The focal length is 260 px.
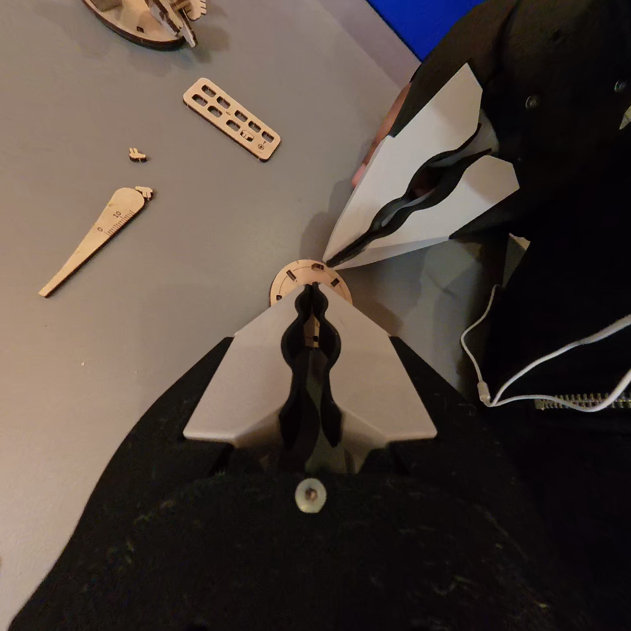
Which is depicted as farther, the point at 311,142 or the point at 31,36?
the point at 311,142

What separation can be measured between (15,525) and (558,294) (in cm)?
28.0

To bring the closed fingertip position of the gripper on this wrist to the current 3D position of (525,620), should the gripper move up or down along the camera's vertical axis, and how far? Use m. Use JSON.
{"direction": "down", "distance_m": 0.057}

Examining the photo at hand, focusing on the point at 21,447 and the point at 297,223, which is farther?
the point at 297,223

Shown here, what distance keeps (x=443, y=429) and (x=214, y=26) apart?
0.257 m

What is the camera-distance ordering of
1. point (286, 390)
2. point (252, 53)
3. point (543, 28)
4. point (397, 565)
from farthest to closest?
point (252, 53), point (543, 28), point (286, 390), point (397, 565)

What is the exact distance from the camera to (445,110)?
0.117m

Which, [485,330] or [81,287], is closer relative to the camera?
[81,287]

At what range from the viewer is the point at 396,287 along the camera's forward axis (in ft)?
0.622

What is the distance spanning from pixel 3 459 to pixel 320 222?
0.176 m

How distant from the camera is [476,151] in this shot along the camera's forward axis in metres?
0.141

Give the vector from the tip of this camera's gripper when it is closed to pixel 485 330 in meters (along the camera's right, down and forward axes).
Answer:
(0.145, 0.027, 0.072)

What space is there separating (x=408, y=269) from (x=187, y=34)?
190mm

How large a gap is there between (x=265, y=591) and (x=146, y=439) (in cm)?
4.2

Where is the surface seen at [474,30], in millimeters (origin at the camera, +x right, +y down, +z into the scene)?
(65, -117, 108)

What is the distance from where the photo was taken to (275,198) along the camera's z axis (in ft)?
0.531

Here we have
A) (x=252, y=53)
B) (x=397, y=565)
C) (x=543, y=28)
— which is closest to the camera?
(x=397, y=565)

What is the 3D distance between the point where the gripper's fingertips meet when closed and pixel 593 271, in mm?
163

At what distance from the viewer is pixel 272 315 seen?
0.355 feet

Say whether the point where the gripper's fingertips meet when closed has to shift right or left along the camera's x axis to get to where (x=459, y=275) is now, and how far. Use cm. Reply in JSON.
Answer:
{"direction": "right", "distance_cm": 12.3}

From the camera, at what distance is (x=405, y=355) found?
0.089 metres

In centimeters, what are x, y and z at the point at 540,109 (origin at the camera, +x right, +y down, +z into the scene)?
(10.1, -9.2, 11.9)

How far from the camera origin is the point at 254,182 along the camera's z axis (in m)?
0.158

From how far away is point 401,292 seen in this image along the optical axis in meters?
0.191

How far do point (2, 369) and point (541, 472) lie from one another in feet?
0.847

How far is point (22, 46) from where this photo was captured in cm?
12.0

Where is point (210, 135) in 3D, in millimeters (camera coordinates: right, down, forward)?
(-60, -103, 152)
